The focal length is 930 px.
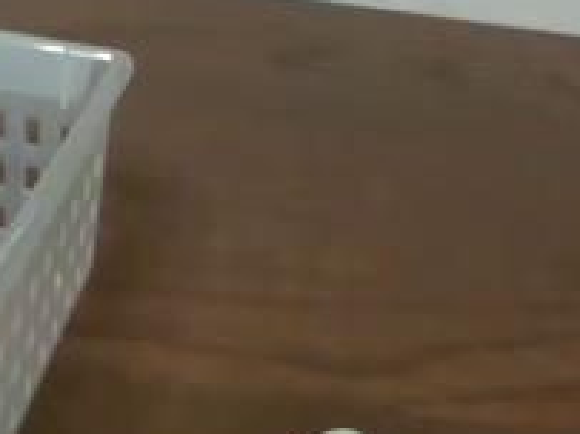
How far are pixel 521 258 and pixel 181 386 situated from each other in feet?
0.552

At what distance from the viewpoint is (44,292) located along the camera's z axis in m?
0.292

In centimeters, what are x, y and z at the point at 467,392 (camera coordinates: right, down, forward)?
(6.5, 6.3, 34.6)

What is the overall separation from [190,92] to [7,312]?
0.268 meters

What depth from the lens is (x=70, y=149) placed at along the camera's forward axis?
0.282 m

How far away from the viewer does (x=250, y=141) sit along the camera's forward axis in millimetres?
468

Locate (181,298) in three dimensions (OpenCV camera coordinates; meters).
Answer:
(-0.042, 0.031, 0.367)

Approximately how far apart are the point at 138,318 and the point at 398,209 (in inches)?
5.47

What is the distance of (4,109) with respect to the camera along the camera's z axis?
1.106ft

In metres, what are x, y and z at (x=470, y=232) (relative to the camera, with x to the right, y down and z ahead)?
(0.083, 0.006, 0.426)

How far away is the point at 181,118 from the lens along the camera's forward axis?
1.559 ft

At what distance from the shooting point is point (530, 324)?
0.379 metres

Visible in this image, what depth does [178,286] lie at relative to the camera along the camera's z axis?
373 millimetres

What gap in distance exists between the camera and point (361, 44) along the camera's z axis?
1.882 ft

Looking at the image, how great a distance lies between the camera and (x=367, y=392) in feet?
1.116
